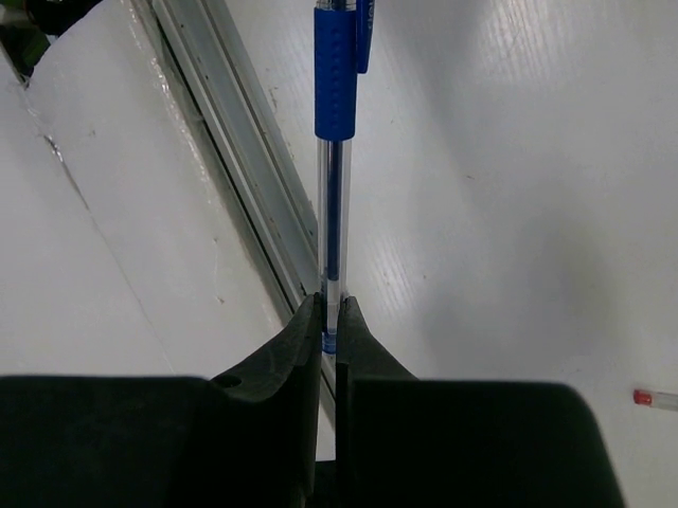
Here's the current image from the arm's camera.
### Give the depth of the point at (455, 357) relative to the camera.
Approximately 11.8 inches.

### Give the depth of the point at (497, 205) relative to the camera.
Approximately 10.0 inches.

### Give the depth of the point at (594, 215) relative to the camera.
Approximately 9.3 inches.

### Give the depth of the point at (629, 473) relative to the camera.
Approximately 11.1 inches.

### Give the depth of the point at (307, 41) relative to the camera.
Approximately 10.2 inches.

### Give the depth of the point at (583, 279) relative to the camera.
Approximately 9.9 inches.

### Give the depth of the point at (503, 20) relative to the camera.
Approximately 8.7 inches.

